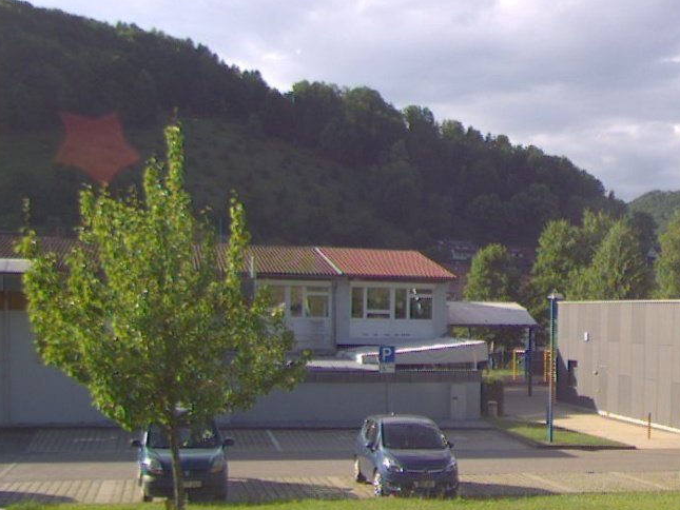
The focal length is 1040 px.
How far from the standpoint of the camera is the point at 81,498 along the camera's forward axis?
19.9 meters

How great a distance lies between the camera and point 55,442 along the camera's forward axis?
3116 cm

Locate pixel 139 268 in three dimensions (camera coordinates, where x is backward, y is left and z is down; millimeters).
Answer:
(-12067, 2119, 169)

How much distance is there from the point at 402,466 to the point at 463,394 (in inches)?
721

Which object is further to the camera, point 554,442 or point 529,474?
point 554,442

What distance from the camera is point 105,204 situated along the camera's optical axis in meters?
12.5

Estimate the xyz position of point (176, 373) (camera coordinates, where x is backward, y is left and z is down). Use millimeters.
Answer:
(-11031, 1616, 1184)

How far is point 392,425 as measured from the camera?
36.5m

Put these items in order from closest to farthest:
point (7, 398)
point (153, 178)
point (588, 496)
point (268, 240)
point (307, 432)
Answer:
point (153, 178) → point (588, 496) → point (307, 432) → point (7, 398) → point (268, 240)

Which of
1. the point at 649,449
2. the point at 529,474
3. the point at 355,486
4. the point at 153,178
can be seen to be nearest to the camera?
the point at 153,178

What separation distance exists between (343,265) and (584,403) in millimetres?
14804

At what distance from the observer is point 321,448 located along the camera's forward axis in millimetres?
29837

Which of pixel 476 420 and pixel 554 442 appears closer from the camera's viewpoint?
pixel 554 442

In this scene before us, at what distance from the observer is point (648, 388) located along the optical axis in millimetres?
40366

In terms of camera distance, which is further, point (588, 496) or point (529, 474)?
point (529, 474)

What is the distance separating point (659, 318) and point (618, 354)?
413 cm

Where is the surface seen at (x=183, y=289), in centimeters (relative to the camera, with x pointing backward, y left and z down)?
(-1251, 173, 40)

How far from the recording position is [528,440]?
3204 centimetres

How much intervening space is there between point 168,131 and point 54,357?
2626 mm

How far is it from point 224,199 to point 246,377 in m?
1.91

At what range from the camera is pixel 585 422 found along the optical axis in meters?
39.3

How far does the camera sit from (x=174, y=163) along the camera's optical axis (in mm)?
12067

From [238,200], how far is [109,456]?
1742cm
